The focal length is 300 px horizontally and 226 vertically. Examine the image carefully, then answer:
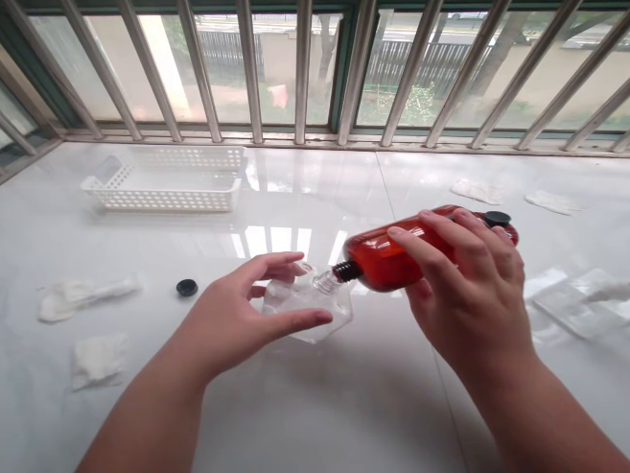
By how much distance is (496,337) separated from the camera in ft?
0.852

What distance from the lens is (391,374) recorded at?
0.361 m

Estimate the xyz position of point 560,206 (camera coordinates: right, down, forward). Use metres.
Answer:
(0.427, -0.076, 0.567)

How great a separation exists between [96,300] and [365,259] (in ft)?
1.171

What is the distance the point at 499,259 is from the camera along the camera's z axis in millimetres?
264

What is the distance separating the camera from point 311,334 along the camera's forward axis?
33.4 cm

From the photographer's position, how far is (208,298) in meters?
0.280

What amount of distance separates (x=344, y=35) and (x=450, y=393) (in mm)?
709

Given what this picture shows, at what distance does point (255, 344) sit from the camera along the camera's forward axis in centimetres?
26.9

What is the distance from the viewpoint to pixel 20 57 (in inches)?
18.81

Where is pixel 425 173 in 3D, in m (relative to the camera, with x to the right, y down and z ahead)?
(0.263, -0.202, 0.723)

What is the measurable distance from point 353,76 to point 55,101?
72.2 centimetres

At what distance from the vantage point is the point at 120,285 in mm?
388

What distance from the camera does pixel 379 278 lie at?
28.7 centimetres

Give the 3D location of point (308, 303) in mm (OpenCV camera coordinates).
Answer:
(-10, 87, 327)
